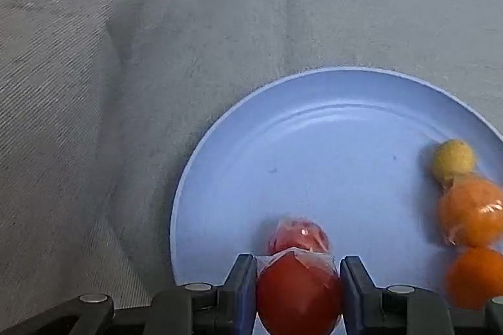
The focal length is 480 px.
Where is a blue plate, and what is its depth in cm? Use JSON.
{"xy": [316, 133], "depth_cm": 27.9}
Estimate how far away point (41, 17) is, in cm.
17.6
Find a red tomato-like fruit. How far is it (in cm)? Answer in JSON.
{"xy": [296, 303], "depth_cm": 12.7}
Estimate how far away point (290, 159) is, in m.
0.270
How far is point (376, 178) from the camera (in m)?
0.271
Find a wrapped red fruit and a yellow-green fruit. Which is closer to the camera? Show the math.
Wrapped red fruit: pixel (296, 233), depth ≈ 22.6 cm
Yellow-green fruit: pixel (452, 158), depth ≈ 26.1 cm
Comparison: 22.6 < 26.1
Answer: wrapped red fruit
